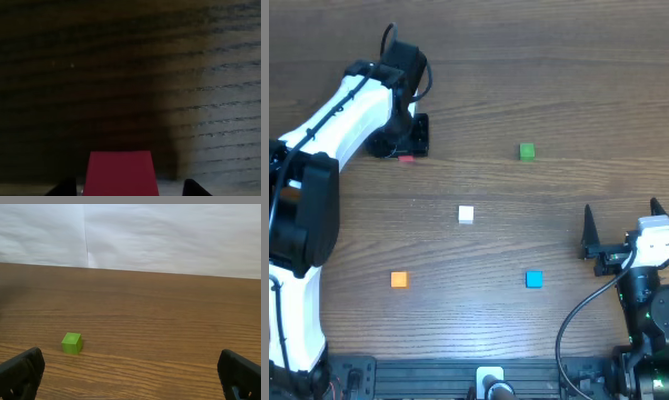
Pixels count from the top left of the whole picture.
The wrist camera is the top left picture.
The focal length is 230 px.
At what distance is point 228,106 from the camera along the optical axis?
0.09 metres

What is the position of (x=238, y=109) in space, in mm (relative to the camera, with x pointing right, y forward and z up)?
(43, 92, -5)

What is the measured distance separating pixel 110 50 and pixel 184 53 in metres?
0.03

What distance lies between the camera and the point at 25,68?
8.1 centimetres

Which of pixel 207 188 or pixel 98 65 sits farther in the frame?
pixel 207 188

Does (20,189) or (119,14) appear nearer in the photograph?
(119,14)

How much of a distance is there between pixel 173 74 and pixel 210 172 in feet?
0.16

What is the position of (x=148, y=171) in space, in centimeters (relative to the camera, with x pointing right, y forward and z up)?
(0.6, 8.4, -2.7)

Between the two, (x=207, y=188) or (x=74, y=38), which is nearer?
(x=74, y=38)

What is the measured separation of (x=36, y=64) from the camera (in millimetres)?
81

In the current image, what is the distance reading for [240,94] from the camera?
0.09m

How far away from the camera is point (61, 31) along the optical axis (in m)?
0.08

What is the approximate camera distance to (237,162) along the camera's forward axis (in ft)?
0.33

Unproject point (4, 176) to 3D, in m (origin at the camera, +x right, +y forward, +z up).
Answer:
(-0.056, 0.099, -0.035)

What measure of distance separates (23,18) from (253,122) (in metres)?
0.10

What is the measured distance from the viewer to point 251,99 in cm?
9.0

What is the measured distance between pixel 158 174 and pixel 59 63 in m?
0.06

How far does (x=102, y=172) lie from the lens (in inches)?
3.23

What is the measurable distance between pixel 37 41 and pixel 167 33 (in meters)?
0.04

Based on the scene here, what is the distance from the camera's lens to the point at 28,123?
0.09 meters

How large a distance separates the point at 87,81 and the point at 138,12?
30mm
